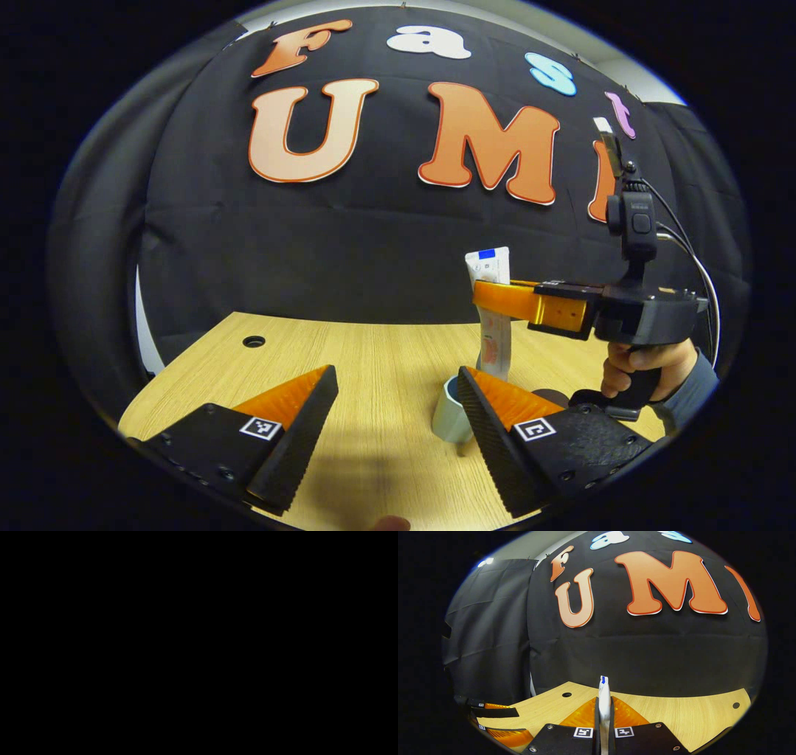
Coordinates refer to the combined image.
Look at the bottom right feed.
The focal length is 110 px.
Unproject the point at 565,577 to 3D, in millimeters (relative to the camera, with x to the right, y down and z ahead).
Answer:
(-168, -398, 477)

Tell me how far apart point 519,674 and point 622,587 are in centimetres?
84.9

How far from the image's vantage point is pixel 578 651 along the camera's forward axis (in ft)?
1.748

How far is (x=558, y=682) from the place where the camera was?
2.038 feet

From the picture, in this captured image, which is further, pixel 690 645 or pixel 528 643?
pixel 528 643

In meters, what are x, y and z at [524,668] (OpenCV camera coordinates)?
(-0.519, 0.189, 0.638)

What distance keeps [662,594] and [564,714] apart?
1.844 ft

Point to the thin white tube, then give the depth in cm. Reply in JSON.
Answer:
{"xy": [604, 695], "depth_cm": 11.9}

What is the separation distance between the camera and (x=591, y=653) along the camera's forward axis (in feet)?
1.603

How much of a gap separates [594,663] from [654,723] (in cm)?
44.2

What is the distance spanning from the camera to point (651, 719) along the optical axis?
9.20 inches

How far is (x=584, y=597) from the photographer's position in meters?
0.435

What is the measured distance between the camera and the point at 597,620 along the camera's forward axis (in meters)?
0.427

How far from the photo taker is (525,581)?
614 mm

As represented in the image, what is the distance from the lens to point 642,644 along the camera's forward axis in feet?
1.132

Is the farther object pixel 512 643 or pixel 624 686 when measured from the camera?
pixel 512 643

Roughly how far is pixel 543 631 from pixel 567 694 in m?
0.443

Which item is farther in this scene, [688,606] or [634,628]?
[634,628]
